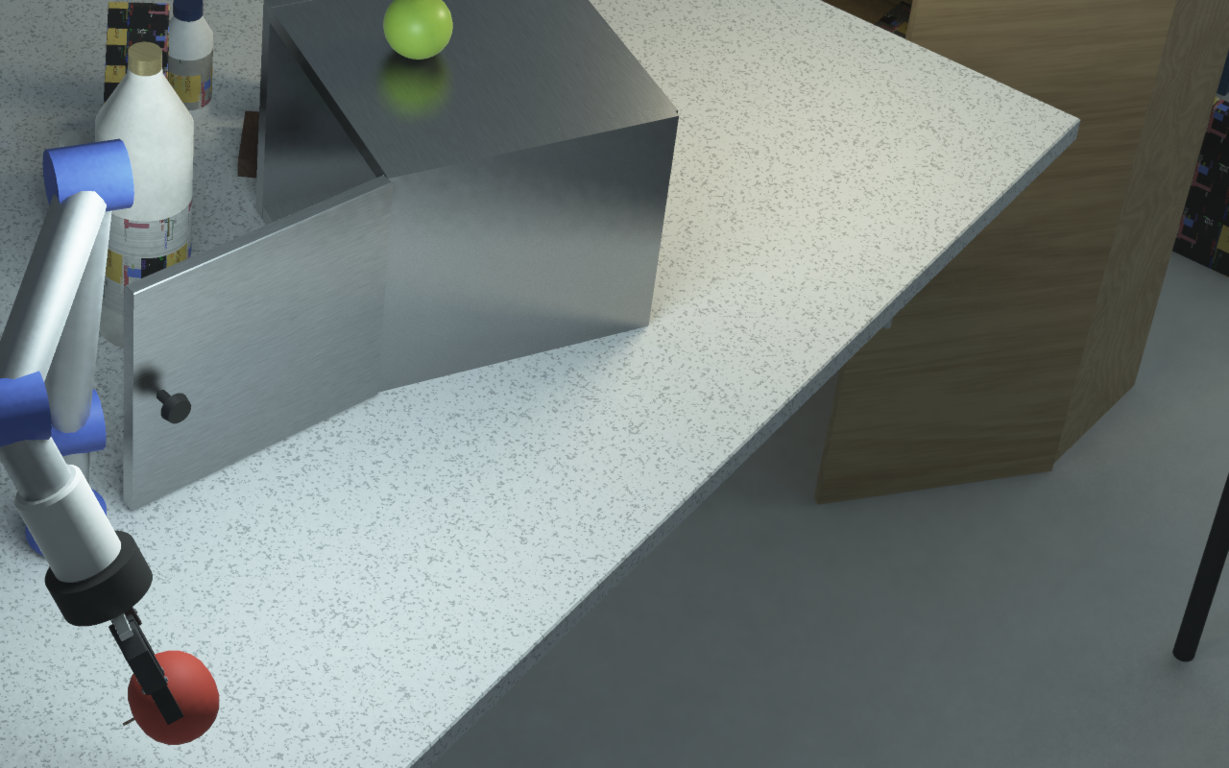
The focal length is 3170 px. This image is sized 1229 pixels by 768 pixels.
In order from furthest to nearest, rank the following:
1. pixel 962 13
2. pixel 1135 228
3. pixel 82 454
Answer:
1. pixel 1135 228
2. pixel 962 13
3. pixel 82 454

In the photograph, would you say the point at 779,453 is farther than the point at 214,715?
Yes

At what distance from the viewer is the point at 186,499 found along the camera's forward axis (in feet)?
9.253

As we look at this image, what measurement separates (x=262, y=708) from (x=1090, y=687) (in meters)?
1.553

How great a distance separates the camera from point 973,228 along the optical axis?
10.686ft

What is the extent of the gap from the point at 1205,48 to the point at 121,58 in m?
1.532

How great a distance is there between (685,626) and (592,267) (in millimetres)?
1033

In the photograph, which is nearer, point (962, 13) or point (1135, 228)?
point (962, 13)

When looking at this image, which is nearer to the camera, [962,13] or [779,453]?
[962,13]

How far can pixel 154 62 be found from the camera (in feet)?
9.146

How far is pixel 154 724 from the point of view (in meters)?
2.453

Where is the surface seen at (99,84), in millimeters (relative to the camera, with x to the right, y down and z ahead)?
(-532, -310, 3272)

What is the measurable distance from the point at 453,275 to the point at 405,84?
0.179m

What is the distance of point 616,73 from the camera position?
294.5 centimetres

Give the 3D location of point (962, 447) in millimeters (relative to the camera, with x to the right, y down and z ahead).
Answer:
(453, 83, 4124)

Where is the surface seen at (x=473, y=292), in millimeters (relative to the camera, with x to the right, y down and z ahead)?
(-130, -85, 2929)

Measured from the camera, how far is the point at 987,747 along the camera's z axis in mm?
3821

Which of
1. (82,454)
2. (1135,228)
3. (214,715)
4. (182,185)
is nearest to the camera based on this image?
(214,715)

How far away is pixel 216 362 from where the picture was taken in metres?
2.760

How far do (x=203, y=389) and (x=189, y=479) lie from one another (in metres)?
0.102

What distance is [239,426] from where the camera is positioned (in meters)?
2.834

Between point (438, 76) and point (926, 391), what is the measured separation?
4.213ft

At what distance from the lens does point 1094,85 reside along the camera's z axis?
3.768 m
